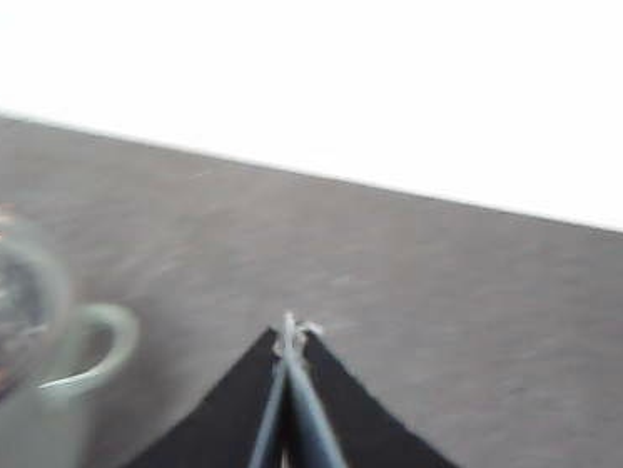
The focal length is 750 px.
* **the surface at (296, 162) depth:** 88.8 cm
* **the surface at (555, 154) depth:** 79.4 cm
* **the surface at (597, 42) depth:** 71.7 cm
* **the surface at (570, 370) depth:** 63.5 cm
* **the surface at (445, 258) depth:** 75.5 cm
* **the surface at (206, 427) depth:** 9.3 cm
